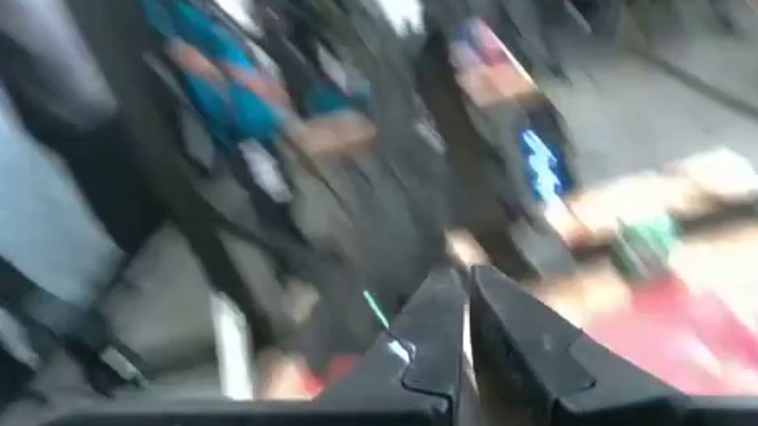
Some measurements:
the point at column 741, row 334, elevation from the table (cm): 0.0
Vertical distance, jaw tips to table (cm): 38.1
